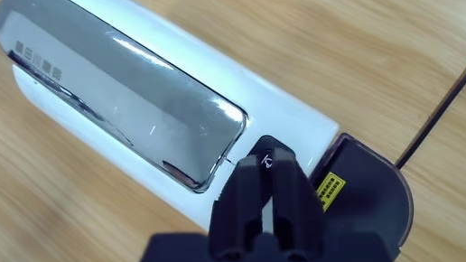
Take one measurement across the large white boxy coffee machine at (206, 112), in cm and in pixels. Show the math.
Real size ≈ 9.0 cm
Edges: (157, 195), (237, 63)
Size in the image = √((237 − 157)² + (195 − 63)²) = 154 px
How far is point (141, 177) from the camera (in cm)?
15.6
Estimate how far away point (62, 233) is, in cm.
40.0
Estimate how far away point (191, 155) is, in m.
0.134
